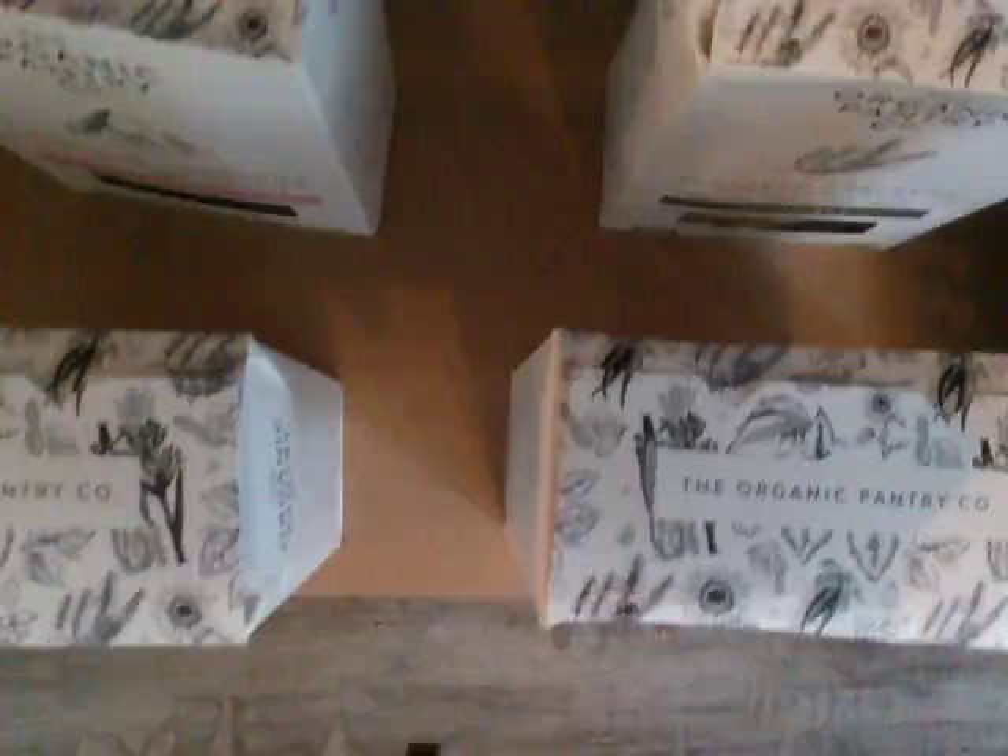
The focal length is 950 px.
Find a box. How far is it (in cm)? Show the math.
Pixel: (174, 473)
Edge pixels: (170, 333), (170, 643)
Size in pixels = 643 - 333 = 310 px
Real size: about 6.3 cm
Depth = focal length * real size / size in pixels = 950 * 6.3 / 310 = 19.3 cm
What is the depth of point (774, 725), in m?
0.46
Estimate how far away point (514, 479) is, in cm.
32.0
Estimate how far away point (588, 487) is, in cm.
19.8
